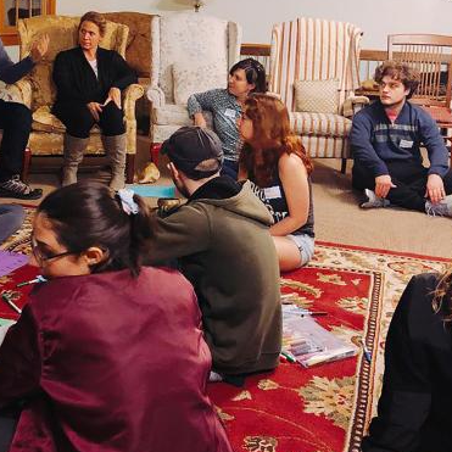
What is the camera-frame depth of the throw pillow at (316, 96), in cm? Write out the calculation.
Opposite edges: (293, 96), (339, 96)
Physical span across the line of sight ≈ 32.9 cm
Apparent span = 339 − 293 = 46 px
Focal length ≈ 760 px
Depth = focal length × physical span ÷ apparent span = 760 × 32.9 ÷ 46 = 543.6 cm
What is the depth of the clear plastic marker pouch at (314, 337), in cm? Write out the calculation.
Opposite edges: (283, 305), (352, 356)
Physical span across the line of sight ≈ 28.8 cm
Apparent span = √((352 − 283)² + (356 − 305)²) = 86 px
Depth = focal length × physical span ÷ apparent span = 760 × 28.8 ÷ 86 = 254.5 cm
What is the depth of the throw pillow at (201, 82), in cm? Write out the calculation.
Opposite edges: (172, 82), (226, 82)
Physical span across the line of sight ≈ 37.4 cm
Apparent span = 226 − 172 = 54 px
Depth = focal length × physical span ÷ apparent span = 760 × 37.4 ÷ 54 = 526.4 cm
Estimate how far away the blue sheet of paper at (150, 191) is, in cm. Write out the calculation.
Opposite edges: (125, 187), (175, 187)
Physical span across the line of sight ≈ 23.4 cm
Apparent span = 175 − 125 = 50 px
Depth = focal length × physical span ÷ apparent span = 760 × 23.4 ÷ 50 = 355.7 cm
